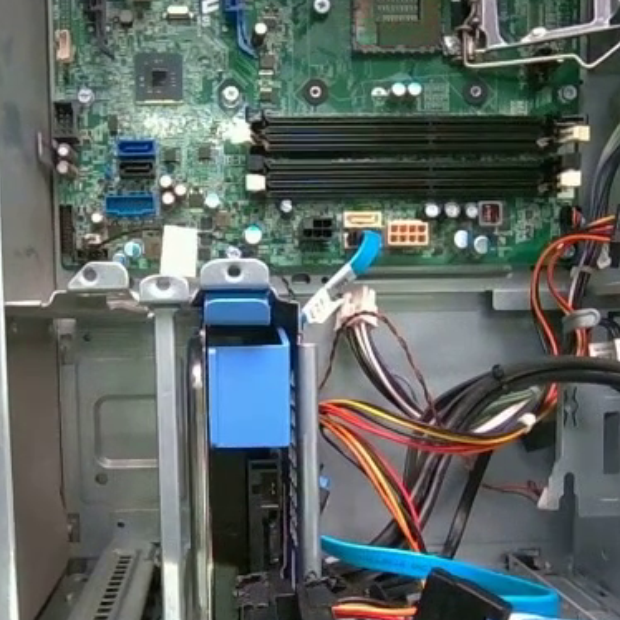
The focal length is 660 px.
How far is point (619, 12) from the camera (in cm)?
27.9
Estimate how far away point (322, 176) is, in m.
0.300
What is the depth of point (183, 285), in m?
0.164
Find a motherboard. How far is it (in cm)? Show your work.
Location: (280, 113)
Edges: (53, 120), (576, 120)
Apparent size = 576 - 53 = 523 px
Actual size: about 23.7 cm
Distance from the camera = focal length * actual size / apparent size = 660 * 23.7 / 523 = 29.9 cm
